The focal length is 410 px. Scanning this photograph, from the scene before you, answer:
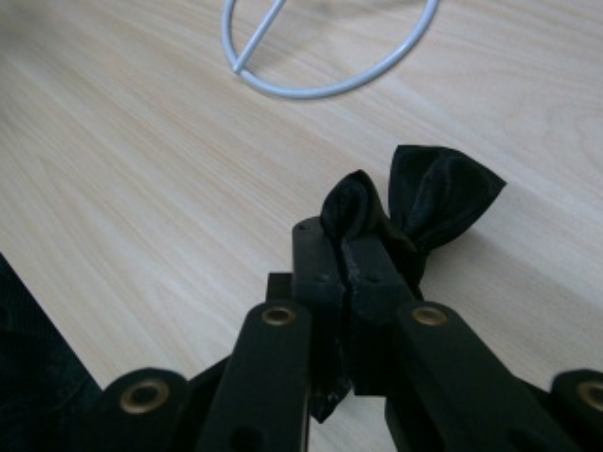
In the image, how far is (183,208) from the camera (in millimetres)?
244

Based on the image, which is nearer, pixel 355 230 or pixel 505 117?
pixel 355 230

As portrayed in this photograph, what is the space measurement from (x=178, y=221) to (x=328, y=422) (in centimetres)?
13.8

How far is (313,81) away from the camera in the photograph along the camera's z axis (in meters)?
0.239

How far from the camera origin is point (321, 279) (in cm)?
8.4

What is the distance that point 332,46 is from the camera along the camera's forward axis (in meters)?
0.241

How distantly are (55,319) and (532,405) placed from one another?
274 millimetres

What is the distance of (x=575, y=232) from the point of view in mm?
178

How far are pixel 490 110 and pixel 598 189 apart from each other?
59mm

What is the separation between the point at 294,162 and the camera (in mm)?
228

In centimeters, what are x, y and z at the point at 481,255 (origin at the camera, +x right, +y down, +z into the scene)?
(8.1, 1.3, 18.7)

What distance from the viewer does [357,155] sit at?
0.218m

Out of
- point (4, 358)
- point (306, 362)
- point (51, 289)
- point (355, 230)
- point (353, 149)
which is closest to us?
point (306, 362)

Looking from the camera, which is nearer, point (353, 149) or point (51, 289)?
point (353, 149)

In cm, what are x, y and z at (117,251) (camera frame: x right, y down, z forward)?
(-11.4, 1.6, 25.1)

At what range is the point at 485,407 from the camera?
0.052 m

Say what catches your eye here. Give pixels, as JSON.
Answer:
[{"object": "black cloth", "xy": [421, 202]}]

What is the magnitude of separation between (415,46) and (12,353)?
34.0cm
